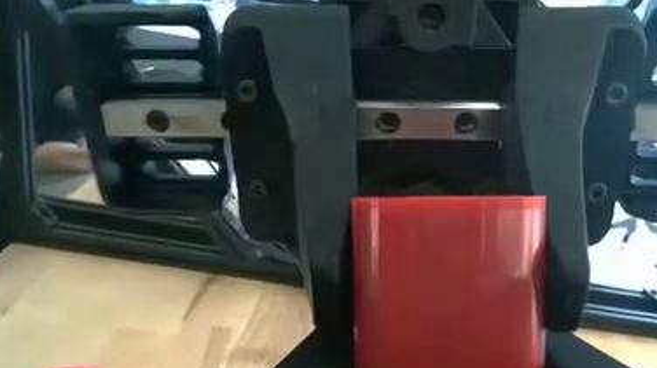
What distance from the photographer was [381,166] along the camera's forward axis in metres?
0.155

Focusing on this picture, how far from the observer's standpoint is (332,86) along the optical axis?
0.122 meters

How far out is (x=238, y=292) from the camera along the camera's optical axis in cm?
55.3

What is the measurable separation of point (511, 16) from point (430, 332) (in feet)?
0.343

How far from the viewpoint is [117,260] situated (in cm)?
57.5

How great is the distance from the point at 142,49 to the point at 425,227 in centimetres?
10.9

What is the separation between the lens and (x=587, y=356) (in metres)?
0.076

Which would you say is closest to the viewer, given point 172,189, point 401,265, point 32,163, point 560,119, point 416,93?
point 401,265

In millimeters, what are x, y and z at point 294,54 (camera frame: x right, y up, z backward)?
(-7, 28, -128)

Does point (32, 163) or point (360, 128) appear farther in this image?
point (32, 163)

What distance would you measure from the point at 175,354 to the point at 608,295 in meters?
0.487

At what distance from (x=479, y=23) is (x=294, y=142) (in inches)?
2.80

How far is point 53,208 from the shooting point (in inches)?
23.55

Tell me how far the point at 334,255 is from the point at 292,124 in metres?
0.036

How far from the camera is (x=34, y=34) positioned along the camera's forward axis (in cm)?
51.1

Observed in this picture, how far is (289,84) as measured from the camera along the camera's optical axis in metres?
0.123

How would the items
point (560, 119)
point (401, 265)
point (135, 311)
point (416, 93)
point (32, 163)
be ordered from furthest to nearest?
point (32, 163) > point (135, 311) > point (416, 93) > point (560, 119) > point (401, 265)

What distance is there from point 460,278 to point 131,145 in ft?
0.398

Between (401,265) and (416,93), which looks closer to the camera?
(401,265)

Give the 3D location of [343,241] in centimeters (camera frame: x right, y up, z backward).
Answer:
(0.2, -0.9, -8.7)

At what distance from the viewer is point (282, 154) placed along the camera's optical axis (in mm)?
143

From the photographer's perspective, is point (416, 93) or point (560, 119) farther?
point (416, 93)

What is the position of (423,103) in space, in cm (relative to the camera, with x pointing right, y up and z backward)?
(2.5, 2.1, -14.9)
